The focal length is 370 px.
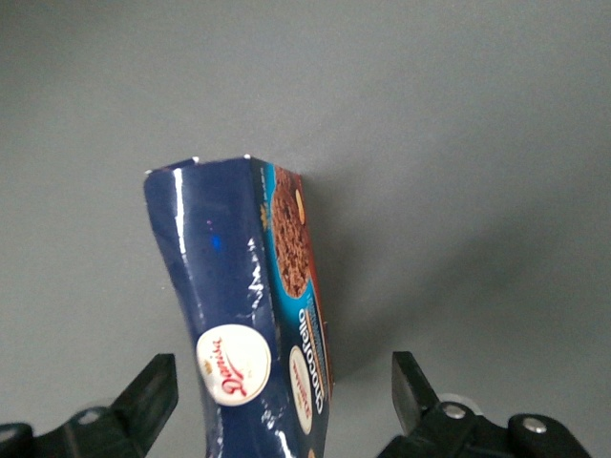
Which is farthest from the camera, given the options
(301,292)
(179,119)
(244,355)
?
(179,119)

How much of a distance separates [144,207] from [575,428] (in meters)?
0.320

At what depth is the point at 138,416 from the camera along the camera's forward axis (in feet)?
0.385

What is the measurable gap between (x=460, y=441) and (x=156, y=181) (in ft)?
0.352

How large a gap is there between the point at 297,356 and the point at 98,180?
0.675 feet

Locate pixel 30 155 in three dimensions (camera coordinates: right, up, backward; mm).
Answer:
(-200, 57, -264)

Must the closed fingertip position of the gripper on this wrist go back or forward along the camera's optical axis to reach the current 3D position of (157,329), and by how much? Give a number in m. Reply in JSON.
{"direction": "forward", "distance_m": 0.097}

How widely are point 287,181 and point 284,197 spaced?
0.81 inches

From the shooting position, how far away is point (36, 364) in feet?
0.915

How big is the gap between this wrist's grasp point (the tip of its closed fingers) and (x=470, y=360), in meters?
0.146

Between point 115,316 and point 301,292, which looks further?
point 115,316

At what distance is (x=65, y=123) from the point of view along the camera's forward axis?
257 mm

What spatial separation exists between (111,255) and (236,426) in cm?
19.5

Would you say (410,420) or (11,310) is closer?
(410,420)

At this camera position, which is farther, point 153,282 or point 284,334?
point 153,282

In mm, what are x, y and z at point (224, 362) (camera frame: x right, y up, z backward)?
(-26, -39, -113)

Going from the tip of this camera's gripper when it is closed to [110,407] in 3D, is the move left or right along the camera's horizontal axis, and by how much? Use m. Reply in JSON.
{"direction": "left", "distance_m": 0.048}

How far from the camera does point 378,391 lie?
0.811 ft

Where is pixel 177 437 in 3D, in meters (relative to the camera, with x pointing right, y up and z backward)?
(-0.094, -0.145, -0.262)

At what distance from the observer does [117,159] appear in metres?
0.254

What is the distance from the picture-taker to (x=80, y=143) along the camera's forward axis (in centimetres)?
25.7

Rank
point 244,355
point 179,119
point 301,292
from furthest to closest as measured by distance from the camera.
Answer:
1. point 179,119
2. point 301,292
3. point 244,355

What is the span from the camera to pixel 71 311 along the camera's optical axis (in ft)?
0.889

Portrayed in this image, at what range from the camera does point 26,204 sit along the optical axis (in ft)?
0.881

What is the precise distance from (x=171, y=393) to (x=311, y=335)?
6.2 centimetres

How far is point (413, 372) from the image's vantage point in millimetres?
126

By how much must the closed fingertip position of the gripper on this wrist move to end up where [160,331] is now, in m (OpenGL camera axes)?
(-0.092, -0.016, -0.097)
